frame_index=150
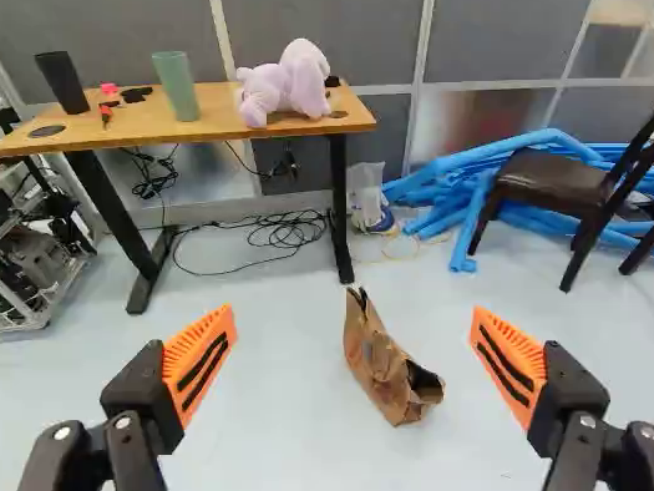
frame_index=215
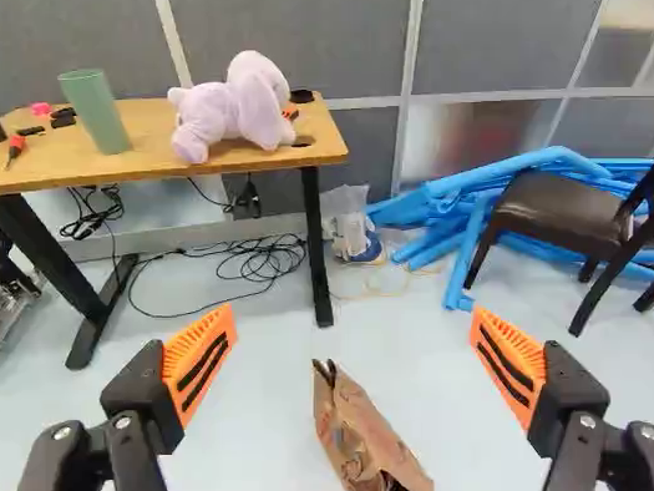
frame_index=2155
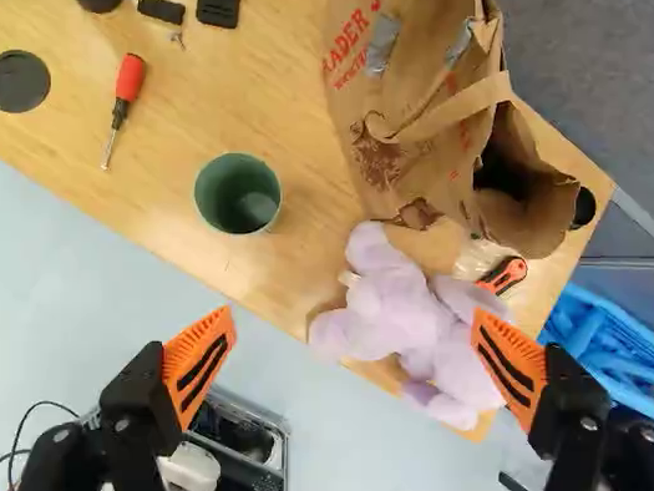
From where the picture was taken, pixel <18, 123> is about 1.5 feet away.
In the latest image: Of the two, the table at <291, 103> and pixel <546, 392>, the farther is the table at <291, 103>.
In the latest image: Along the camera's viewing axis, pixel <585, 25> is 1.4 feet out.
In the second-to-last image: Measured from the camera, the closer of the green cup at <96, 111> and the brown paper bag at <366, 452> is the brown paper bag.
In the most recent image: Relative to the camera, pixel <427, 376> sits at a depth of 1.4 feet.
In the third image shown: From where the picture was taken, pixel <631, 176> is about 1.9 feet away.
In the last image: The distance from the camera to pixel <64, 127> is 1.5 feet.
